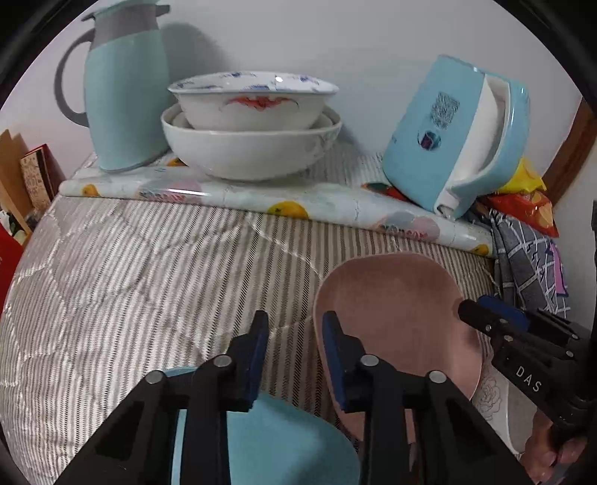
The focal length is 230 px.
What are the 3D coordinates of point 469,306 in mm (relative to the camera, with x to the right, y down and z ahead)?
(139, 37, 140)

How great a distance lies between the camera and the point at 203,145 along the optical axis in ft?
0.509

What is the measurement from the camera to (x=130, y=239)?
181 mm

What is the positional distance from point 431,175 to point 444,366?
0.659 feet

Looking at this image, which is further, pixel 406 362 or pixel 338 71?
pixel 338 71

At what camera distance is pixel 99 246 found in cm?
17.0

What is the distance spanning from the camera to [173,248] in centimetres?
18.3

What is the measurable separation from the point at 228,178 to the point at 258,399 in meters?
0.178

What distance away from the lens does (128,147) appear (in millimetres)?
205

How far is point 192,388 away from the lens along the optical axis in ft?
0.200

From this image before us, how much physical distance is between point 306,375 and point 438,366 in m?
0.117

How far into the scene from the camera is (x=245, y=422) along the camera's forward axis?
0.321ft

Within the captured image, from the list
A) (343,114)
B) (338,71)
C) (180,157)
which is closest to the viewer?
(180,157)

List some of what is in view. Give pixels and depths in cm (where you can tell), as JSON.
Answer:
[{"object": "pink plate", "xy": [392, 306], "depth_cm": 17.8}, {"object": "teal plate", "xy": [284, 440], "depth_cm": 9.6}, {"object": "teal thermos jug", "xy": [123, 93]}]

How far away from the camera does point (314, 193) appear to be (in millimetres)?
209

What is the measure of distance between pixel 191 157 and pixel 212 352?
6.34 inches

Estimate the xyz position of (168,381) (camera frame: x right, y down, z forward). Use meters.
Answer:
(-0.048, 0.046, 0.068)

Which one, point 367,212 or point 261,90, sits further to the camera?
point 367,212
